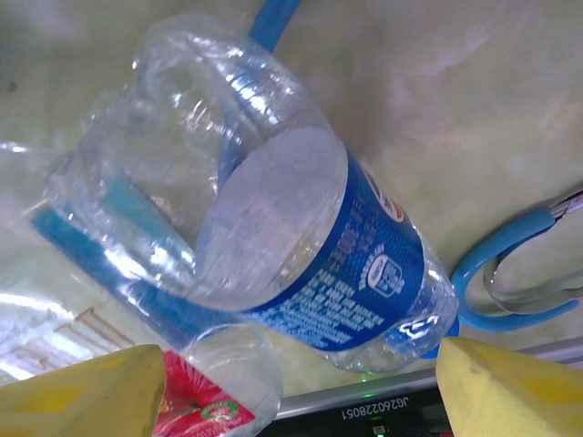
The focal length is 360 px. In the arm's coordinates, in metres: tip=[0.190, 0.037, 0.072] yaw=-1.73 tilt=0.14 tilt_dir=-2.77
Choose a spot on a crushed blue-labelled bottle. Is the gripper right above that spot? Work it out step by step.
Crushed blue-labelled bottle: at (319, 264)
Where the gripper would land: (299, 342)
Offset right in the image ≈ 0.005 m
Offset up in the image ≈ 0.029 m
Image right, in the arm's axes = (cos(yaw), sin(yaw)) = (cos(-1.73), sin(-1.73)) = (-0.159, -0.987)
Image up, in the arm's axes = (-sin(yaw), cos(yaw)) = (0.987, -0.159)
Move = offset right × image right + offset up × image up = 0.005 × (-0.159, -0.987) + 0.029 × (0.987, -0.159) = (0.028, -0.010) m
New position = tip + move = (0.190, 0.037) + (0.028, -0.010) = (0.218, 0.027) m
Length of the move = √(0.028² + (-0.010)²) = 0.030 m
Lined up (within 0.02 m)? 0.030 ≥ 0.02, so no
